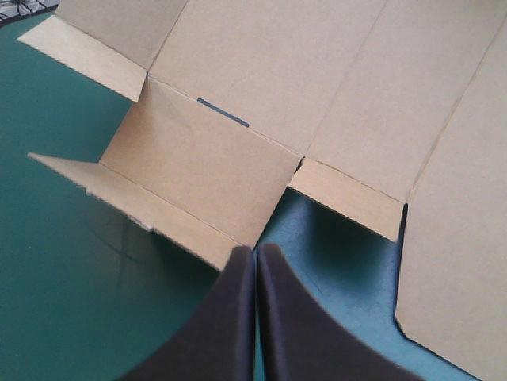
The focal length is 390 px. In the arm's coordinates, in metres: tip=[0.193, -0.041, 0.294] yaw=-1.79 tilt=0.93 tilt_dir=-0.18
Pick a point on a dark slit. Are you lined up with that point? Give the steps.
Dark slit: at (223, 112)
Going straight down, the gripper lands at: (271, 367)
Gap right in the image: about -0.035 m
Gap up in the image: about 0.221 m
Image right, in the arm's axes = (cos(yaw), sin(yaw)) = (cos(-1.79), sin(-1.79)) = (-0.217, -0.976)
Image up, in the arm's axes = (-sin(yaw), cos(yaw)) = (0.976, -0.217)
Move = gap right * image right + gap up * image up = -0.035 * (-0.217, -0.976) + 0.221 * (0.976, -0.217) = (0.223, -0.014) m
Goal = tip + move = (0.193, -0.041) + (0.223, -0.014) = (0.416, -0.055) m
Length of the move = sqrt(0.223^2 + (-0.014)^2) = 0.223 m
Lined up (within 0.02 m)? 0.223 >= 0.02, so no
